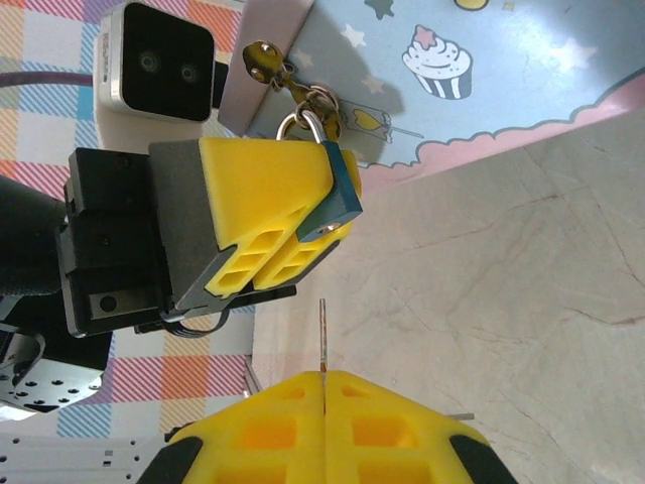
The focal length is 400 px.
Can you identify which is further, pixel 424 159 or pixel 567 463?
pixel 567 463

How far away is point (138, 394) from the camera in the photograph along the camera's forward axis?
2.486ft

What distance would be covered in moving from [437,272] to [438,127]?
0.139 meters

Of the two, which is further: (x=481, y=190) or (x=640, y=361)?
(x=481, y=190)

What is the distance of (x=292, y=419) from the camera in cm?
7.1

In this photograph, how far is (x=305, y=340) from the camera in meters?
0.453

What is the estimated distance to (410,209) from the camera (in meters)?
0.261

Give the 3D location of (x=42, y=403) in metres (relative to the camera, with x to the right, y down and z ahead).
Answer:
(-0.173, 0.101, 0.247)

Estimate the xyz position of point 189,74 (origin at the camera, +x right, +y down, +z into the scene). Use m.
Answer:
(-0.056, -0.074, 0.172)

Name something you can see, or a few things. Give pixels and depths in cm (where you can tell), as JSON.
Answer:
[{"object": "thin pale metal key", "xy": [323, 328]}, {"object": "light-blue cartoon-printed box", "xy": [504, 92], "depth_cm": 8.5}, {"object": "steel shackle", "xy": [340, 190], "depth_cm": 11.5}]

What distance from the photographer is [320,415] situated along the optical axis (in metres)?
0.070

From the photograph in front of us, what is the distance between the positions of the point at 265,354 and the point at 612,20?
63.5 centimetres

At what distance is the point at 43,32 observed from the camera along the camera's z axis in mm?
688

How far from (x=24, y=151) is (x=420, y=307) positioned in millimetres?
750

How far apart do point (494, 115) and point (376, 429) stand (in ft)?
0.239

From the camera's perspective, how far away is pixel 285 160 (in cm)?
11.6

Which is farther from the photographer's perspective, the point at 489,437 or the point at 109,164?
the point at 489,437

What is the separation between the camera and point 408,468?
0.059 metres
